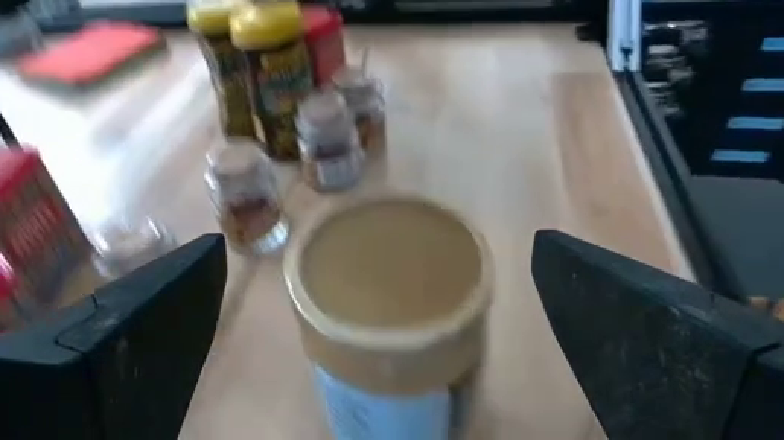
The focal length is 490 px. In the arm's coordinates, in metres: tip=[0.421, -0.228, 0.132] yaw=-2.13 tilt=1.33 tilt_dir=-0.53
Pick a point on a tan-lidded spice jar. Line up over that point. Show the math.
Tan-lidded spice jar: pixel (390, 279)
Going straight down, the gripper lands at: (380, 325)
Offset right in the picture ≈ 0.004 m
Offset up in the picture ≈ 0.016 m
Picture right, in the arm's axes = (cos(yaw), sin(yaw)) = (cos(-2.13), sin(-2.13)) = (-0.531, -0.848)
Picture up, in the arm's axes = (-sin(yaw), cos(yaw)) = (0.848, -0.531)
Move = offset right × picture right + offset up × picture up = 0.004 × (-0.531, -0.848) + 0.016 × (0.848, -0.531) = (0.011, -0.012) m
New position = tip + move = (0.421, -0.228) + (0.011, -0.012) = (0.432, -0.240) m
Distance to move = √(0.011² + (-0.012)²) = 0.016 m
Lined up before the move (within 0.02 m)? 0.016 < 0.02, so yes
